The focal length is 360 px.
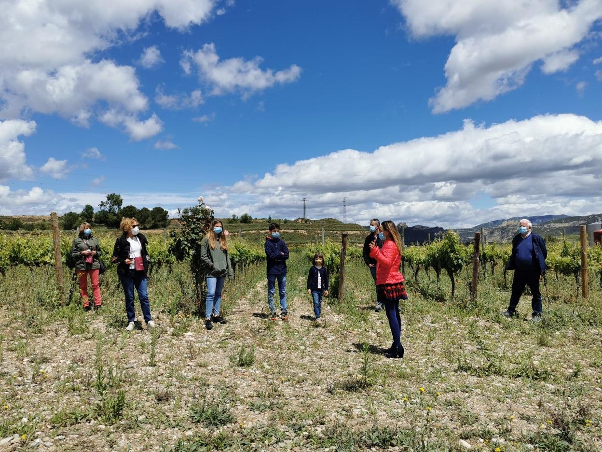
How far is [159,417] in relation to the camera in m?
3.98

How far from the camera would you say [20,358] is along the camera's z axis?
5.62 meters

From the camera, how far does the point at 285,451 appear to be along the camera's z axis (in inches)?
137

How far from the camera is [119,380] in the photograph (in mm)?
4684

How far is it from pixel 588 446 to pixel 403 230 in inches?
646

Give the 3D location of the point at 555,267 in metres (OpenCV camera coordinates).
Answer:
(9.27, 1.50, 13.30)

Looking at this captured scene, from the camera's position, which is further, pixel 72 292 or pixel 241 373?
pixel 72 292

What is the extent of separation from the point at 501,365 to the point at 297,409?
349 centimetres

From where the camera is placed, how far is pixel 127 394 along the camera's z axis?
4.56 meters

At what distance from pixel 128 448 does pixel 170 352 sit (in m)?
2.85

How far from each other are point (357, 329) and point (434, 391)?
326 centimetres

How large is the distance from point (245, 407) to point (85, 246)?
6.33 metres

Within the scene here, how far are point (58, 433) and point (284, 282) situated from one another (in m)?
5.32

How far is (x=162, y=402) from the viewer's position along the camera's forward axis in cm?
439

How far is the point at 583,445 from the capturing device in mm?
3471

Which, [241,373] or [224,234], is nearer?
[241,373]

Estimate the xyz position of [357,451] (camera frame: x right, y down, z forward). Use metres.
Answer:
(0.54, 2.13, 3.46)

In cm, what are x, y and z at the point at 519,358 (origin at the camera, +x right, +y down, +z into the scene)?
(362, 218, 604)

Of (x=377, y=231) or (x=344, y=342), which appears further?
(x=377, y=231)

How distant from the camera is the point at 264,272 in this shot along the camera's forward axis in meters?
19.7

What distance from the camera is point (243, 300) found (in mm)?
11312

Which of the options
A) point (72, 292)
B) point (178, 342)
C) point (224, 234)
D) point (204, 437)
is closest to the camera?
point (204, 437)

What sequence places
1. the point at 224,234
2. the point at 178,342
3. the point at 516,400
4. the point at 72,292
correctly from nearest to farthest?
the point at 516,400 < the point at 178,342 < the point at 224,234 < the point at 72,292
